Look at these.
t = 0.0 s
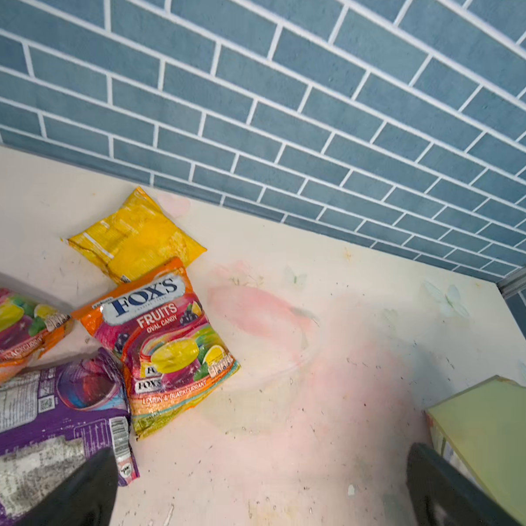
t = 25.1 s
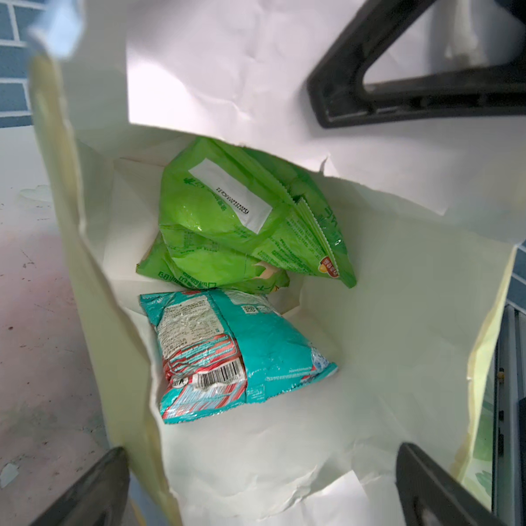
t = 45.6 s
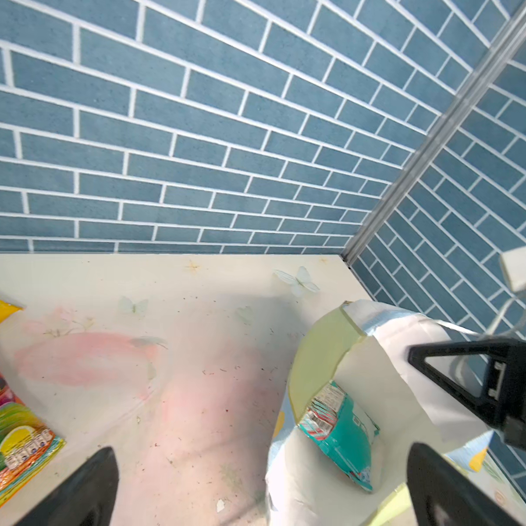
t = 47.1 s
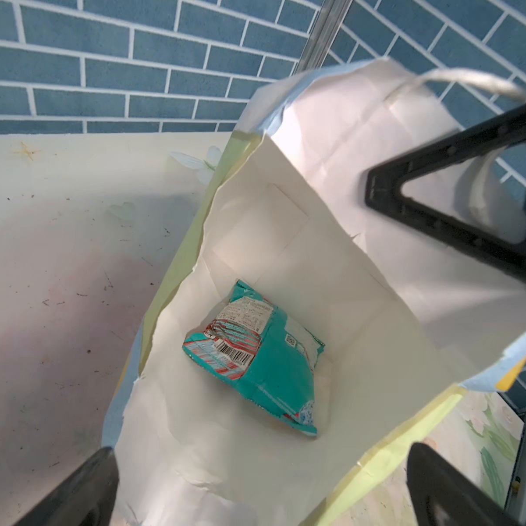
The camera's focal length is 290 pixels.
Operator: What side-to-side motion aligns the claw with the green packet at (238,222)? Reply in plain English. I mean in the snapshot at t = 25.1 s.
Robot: Seen from the wrist camera, the green packet at (238,222) is offset from the fingertips by 1.3 centimeters left.
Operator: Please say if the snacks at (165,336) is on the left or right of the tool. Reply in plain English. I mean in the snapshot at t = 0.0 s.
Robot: To center on the snacks at (165,336), the arm must translate left.
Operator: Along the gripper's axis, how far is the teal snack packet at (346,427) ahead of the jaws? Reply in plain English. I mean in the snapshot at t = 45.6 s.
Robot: Along the gripper's pointing direction, the teal snack packet at (346,427) lies ahead of the fingertips by 21.4 centimeters.
